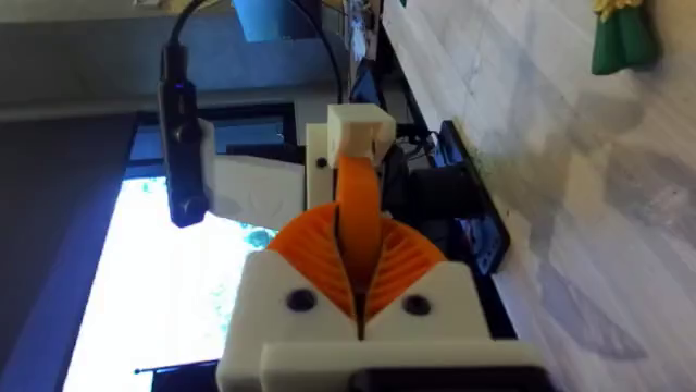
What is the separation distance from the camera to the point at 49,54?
3057 mm

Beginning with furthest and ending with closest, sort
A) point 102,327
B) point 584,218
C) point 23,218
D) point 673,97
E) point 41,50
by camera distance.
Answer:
point 41,50, point 23,218, point 102,327, point 584,218, point 673,97

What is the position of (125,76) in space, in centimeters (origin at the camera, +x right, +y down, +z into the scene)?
(-191.0, -95.6, 333.7)

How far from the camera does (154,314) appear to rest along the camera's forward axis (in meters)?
2.519

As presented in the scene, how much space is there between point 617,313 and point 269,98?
12.516ft

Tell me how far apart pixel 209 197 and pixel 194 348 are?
2.456 meters

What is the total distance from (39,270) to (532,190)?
3.123 metres

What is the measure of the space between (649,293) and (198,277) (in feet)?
9.196

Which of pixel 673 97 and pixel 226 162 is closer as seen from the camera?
pixel 673 97

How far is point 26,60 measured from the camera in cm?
305.2

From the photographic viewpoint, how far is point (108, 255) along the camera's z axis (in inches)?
105.58

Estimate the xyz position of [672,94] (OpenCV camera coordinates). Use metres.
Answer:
(0.166, -0.050, 0.207)

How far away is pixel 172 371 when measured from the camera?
210.3cm

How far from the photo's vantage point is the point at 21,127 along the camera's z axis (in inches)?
125.04

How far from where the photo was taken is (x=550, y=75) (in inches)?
12.02

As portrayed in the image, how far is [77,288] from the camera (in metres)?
2.514

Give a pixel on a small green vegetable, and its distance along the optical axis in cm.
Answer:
(622, 37), 21.1 cm

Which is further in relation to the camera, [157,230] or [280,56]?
[280,56]
